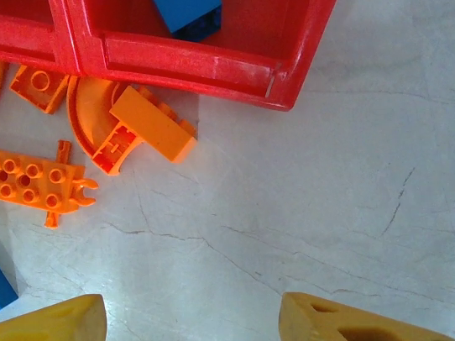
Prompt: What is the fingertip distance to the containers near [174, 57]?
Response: Measured from the fingertips, the containers near [174, 57] is 5.1 inches away.

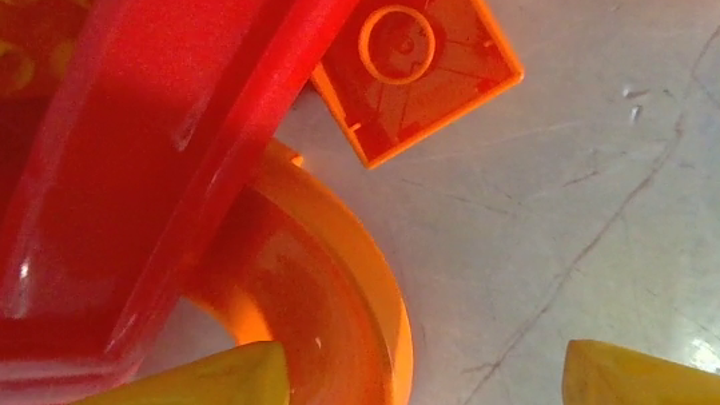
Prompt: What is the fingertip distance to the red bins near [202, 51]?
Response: Measured from the fingertips, the red bins near [202, 51] is 2.5 inches away.

